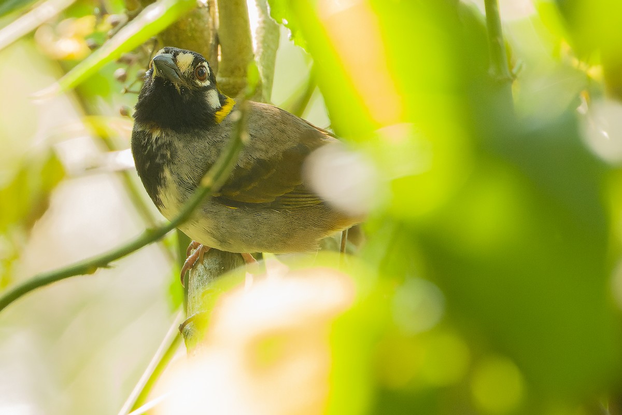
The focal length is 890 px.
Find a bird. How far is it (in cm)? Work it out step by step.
Pixel: (254, 177)
Opposite edges: (142, 86), (317, 246)
Span in pixels = √((317 − 142)² + (246 − 86)²) = 237 px
Real span ≈ 12.3 cm
Depth = focal length × real span ÷ span in pixels = 890 × 12.3 ÷ 237 = 46.2 cm
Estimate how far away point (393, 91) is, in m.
0.214
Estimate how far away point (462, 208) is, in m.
0.212
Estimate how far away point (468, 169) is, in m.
0.212
